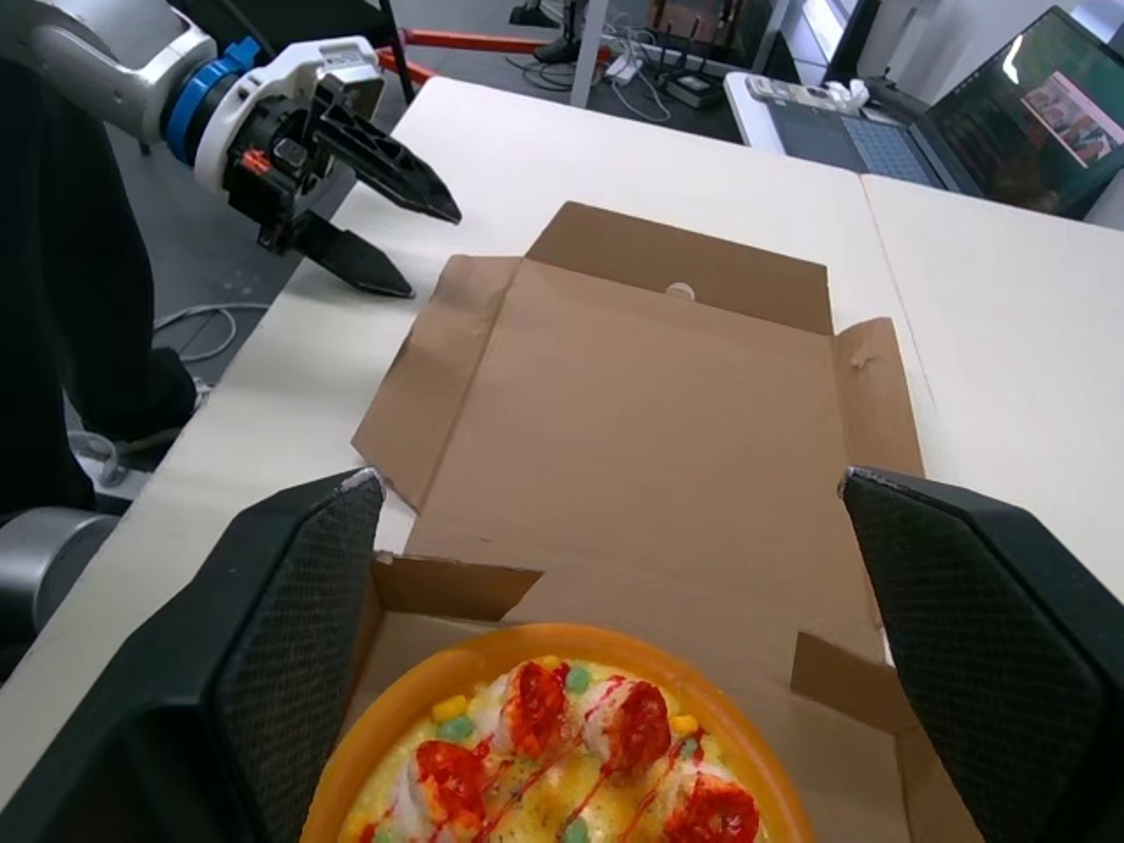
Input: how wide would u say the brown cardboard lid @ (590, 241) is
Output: Approx. 3.5 cm.
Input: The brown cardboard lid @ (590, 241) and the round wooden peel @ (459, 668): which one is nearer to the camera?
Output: The round wooden peel.
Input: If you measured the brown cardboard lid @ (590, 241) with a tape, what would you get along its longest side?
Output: Approx. 18.0 cm.
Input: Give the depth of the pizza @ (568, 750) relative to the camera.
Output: Approx. 21.5 cm.
